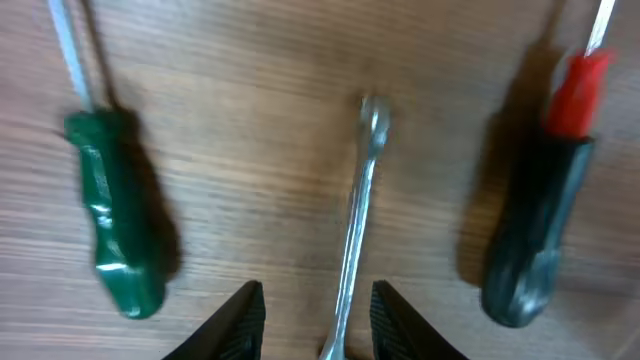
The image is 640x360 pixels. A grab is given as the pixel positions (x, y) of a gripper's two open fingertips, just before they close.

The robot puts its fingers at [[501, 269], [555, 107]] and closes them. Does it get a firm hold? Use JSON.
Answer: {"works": false, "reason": "too_narrow"}

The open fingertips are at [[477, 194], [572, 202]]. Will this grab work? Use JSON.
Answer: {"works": true}

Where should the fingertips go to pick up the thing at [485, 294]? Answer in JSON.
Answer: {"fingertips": [[471, 215], [571, 222]]}

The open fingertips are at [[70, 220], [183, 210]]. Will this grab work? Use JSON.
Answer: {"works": true}

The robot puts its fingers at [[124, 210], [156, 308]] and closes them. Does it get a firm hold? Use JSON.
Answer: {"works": false, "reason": "finger_hits_object"}

